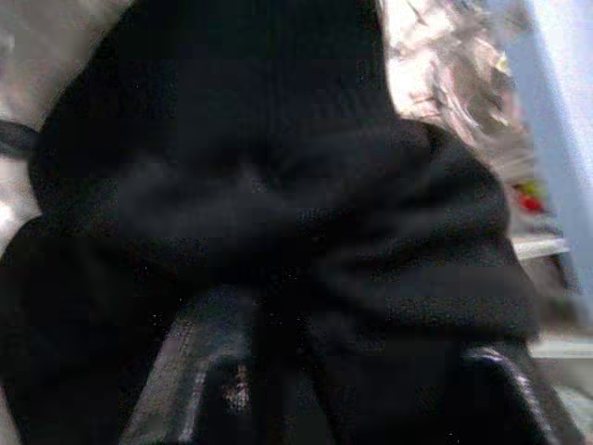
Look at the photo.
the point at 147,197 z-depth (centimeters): 7
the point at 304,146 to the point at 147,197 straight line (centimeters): 3
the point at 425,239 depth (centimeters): 7
